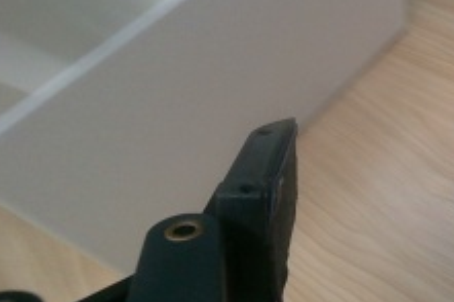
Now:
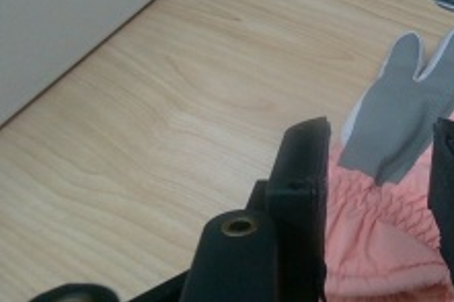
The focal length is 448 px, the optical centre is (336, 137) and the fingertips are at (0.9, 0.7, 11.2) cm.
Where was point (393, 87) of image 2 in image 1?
out of view
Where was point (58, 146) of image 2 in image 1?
[317, 197]
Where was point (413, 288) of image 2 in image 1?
out of view
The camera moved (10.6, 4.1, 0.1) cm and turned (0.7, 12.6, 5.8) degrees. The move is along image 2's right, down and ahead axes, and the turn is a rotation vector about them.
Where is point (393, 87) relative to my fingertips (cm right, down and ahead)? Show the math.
In image 1: out of view, so can't triangulate
Estimated depth ~ 25.5 cm
Right of the camera = (x - centre x) * depth / focal length = (393 - 336) * 25.5 / 448 = 3.2 cm
Down from the camera = (y - centre y) * depth / focal length = (87 - 137) * 25.5 / 448 = -2.8 cm
From the fingertips = (right, down, depth) - fingertips = (3.2, -2.8, 25.5) - (0.9, 0.7, 11.2) = (2.3, -3.5, 14.3) cm
Between the fingers? no
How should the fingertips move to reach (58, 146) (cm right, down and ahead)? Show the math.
In image 1: (317, 197)
Lens distortion: small
Without the rotation = (317, 197) rotated by (-0.7, -12.6, -5.8) degrees = (223, 211)
Parallax in x = 223 - 58 = 165 px
Pixels from centre = 223 - 336 = -113 px
Depth = (focal length * move right - pixels from centre * move ahead) / parallax = (448 * 10.6 - (-113) * 0.1) / 165 = (4748.8 - (-11.3)) / 165 = 4760.1 / 165 = 28.8 cm
Right of the camera = (x - centre x) * depth / focal length = (58 - 336) * 28.8 / 448 = -17.9 cm
Down from the camera = (y - centre y) * depth / focal length = (146 - 137) * 28.8 / 448 = 0.6 cm
From the fingertips = (right, down, depth) - fingertips = (-17.9, 0.6, 28.8) - (0.9, 0.7, 11.2) = (-18.8, -0.1, 17.6) cm
Between the fingers? no
